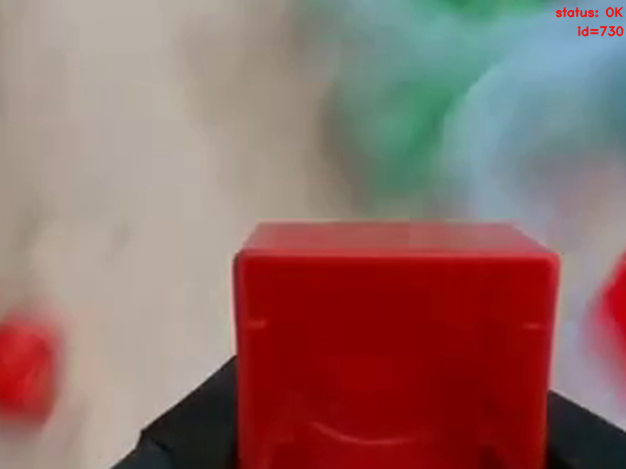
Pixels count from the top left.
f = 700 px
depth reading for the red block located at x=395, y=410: 74 mm
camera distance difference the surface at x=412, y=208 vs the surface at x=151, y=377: 44 mm
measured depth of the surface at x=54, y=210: 324 mm
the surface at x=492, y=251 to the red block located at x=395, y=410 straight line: 20 mm
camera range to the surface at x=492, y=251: 71 mm
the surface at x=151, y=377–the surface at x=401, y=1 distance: 232 mm
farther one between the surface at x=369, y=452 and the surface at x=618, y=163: The surface at x=618, y=163
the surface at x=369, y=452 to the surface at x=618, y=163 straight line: 325 mm
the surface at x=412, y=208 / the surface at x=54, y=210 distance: 170 mm
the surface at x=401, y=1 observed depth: 370 mm
